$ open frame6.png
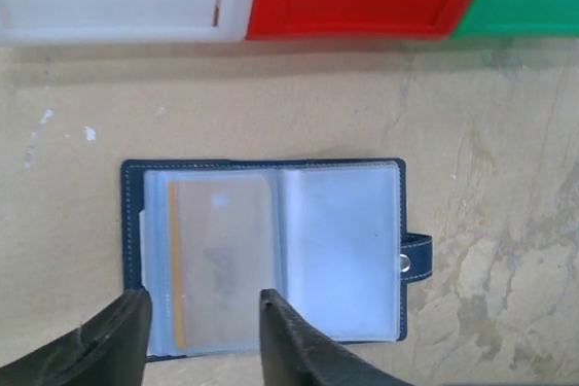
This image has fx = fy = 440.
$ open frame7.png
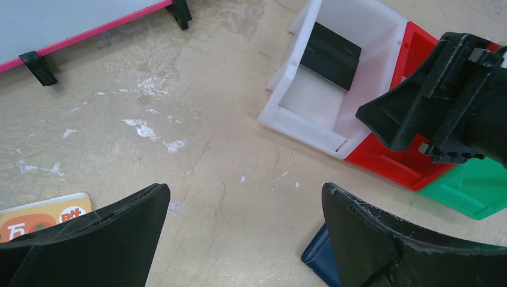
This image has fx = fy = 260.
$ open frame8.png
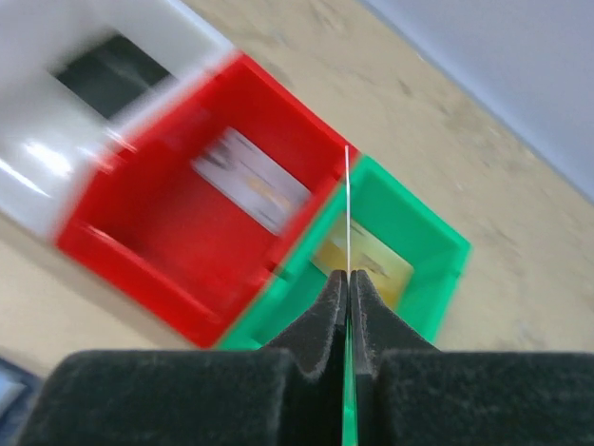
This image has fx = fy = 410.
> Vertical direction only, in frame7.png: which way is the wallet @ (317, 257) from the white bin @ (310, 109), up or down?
down
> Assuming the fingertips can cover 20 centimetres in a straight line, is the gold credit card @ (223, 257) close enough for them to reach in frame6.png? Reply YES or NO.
YES
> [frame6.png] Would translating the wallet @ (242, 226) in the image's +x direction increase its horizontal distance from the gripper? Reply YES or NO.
YES
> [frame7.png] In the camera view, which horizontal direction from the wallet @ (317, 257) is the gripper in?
left
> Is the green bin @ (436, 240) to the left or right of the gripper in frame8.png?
right
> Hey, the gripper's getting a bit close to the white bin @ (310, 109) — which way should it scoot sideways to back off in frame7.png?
left
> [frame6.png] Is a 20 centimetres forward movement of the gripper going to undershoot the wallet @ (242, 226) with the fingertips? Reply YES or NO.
NO
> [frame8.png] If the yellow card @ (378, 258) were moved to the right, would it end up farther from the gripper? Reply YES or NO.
YES
